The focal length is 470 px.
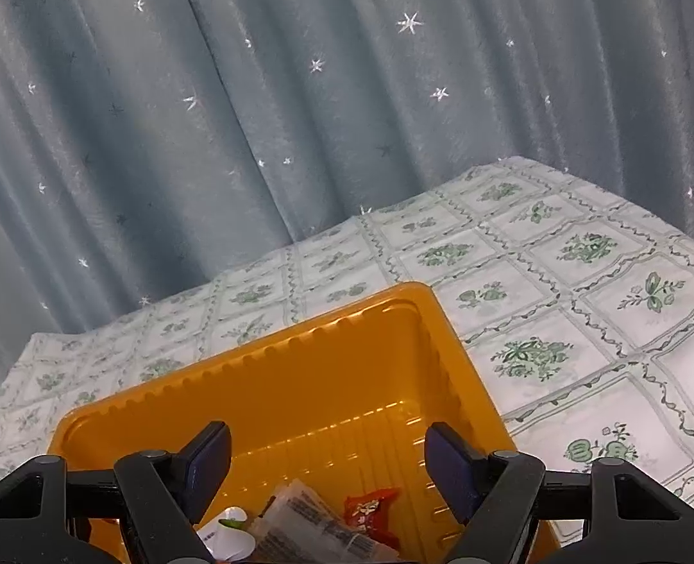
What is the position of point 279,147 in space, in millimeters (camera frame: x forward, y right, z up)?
(604, -87, 176)

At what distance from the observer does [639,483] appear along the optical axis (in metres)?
0.072

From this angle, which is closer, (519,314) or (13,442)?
(519,314)

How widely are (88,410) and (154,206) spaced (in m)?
0.425

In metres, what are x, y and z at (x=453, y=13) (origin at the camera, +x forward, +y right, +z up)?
(0.541, 0.140, 0.348)

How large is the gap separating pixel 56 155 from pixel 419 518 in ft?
2.096

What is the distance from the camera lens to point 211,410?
0.293 metres

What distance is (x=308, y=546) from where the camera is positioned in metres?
0.196

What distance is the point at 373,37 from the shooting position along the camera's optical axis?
573mm

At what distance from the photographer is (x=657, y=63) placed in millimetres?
578

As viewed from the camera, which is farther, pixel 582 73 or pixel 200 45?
pixel 582 73

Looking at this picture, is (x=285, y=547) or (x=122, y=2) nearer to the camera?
(x=285, y=547)

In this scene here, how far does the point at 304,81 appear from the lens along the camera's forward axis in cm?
60.9

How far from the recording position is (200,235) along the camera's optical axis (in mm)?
622

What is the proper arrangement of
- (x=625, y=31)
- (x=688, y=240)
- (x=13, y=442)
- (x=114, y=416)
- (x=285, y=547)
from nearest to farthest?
(x=285, y=547) → (x=114, y=416) → (x=688, y=240) → (x=13, y=442) → (x=625, y=31)

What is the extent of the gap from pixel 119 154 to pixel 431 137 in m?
0.442

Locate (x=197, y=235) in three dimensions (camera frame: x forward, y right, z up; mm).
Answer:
(624, -201, 64)

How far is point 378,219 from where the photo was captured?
590 mm

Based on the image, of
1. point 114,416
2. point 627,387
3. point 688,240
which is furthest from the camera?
point 688,240

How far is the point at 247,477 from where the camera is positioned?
0.287 meters

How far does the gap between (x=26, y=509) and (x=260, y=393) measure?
0.226 meters

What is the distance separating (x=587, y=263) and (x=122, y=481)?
0.365 metres

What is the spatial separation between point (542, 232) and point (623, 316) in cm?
14.5
